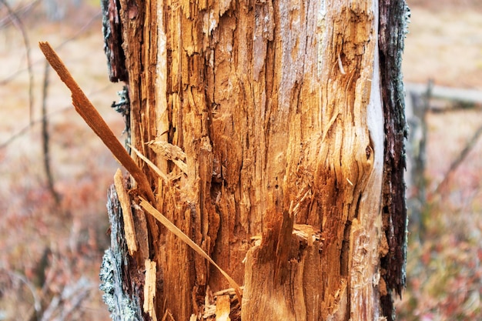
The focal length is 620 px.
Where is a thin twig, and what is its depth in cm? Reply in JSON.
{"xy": [46, 135], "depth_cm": 165.3}
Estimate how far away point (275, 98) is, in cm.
63.1
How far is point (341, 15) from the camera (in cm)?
62.2
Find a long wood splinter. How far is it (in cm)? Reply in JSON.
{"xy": [97, 122], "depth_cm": 62.3}
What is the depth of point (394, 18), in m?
0.64
